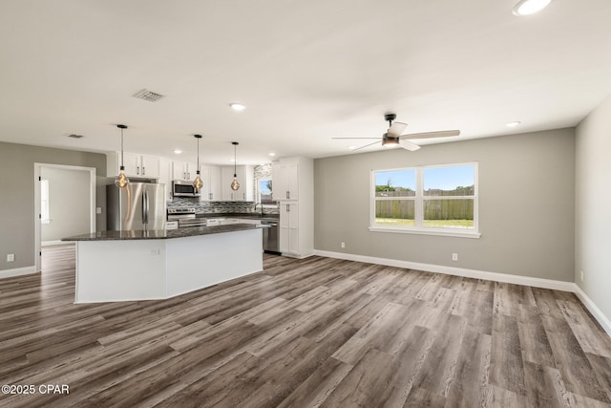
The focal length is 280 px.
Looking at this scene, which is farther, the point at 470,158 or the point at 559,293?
the point at 470,158

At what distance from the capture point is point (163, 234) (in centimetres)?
387

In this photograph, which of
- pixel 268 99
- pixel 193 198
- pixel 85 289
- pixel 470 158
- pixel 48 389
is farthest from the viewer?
pixel 193 198

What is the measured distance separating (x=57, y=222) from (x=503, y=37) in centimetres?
1103

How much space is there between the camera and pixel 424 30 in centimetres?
176

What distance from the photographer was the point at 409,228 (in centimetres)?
554

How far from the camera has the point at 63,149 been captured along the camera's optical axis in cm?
545

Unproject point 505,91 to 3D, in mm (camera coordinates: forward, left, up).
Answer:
(2729, -1980, 1115)

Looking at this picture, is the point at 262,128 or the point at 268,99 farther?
the point at 262,128

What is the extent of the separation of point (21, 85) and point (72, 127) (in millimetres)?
1603

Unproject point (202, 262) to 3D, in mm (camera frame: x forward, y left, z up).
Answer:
(4285, 1596, -906)

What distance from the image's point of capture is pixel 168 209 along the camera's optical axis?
275 inches

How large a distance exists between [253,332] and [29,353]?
6.41 ft

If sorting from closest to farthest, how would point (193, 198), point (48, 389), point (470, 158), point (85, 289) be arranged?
point (48, 389) < point (85, 289) < point (470, 158) < point (193, 198)

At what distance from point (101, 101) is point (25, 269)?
4.25 m

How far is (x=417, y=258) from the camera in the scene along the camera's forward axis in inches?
213

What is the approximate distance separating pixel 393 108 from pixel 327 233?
3.96 m

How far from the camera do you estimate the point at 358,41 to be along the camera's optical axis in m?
1.88

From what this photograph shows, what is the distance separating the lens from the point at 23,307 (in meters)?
3.48

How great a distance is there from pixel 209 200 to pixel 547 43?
750 cm

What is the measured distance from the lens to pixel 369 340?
2699mm

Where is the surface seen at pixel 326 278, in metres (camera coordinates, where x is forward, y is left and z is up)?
(4.83, -0.38, -1.30)
